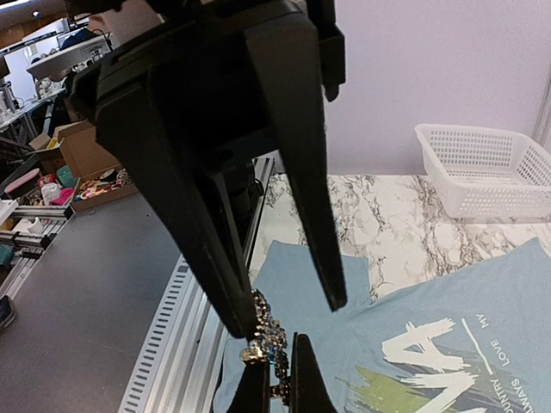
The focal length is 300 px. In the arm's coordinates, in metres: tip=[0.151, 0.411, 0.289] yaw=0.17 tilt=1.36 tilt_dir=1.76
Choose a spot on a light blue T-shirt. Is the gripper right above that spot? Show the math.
Light blue T-shirt: at (456, 343)
Where the gripper would land: (271, 354)
Error right in the image ~ 0.234 m
Error up in the image ~ 0.090 m
Image right, in the arm's axes = (cos(yaw), sin(yaw)) = (cos(0.17), sin(0.17)) = (0.986, 0.169)
Image up, in the arm's axes = (-sin(yaw), cos(yaw)) = (-0.169, 0.986)
Move = error right * image right + error up * image up = 0.234 * (0.986, 0.169) + 0.090 * (-0.169, 0.986) = (0.216, 0.128) m
Target = tip + move = (0.151, 0.411) + (0.216, 0.128) = (0.367, 0.539) m
Distance to move = sqrt(0.216**2 + 0.128**2) = 0.251 m
Lined up (within 0.02 m)? 0.251 >= 0.02, so no
